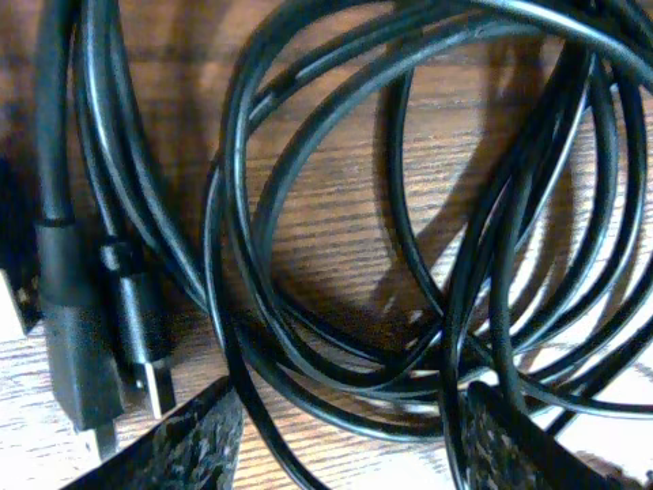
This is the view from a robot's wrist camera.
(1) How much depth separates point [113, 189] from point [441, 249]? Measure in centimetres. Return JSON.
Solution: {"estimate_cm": 2.0}
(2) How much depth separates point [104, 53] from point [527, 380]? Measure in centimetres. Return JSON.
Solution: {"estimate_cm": 3.3}
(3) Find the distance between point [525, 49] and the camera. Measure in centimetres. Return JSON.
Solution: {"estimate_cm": 8.9}
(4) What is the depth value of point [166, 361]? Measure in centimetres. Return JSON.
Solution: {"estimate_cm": 9.3}
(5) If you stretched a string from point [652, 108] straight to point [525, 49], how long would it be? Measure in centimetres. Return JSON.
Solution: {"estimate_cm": 3.6}
